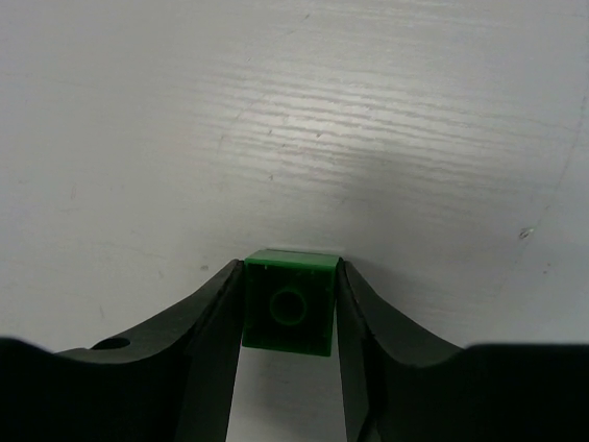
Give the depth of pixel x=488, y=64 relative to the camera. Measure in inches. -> about 5.5in
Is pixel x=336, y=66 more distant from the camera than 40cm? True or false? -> false
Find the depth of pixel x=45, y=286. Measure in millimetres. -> about 183mm
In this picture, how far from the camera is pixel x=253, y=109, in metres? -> about 0.157m
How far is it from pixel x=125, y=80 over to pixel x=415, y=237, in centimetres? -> about 13.0cm
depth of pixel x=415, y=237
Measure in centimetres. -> about 15.2cm
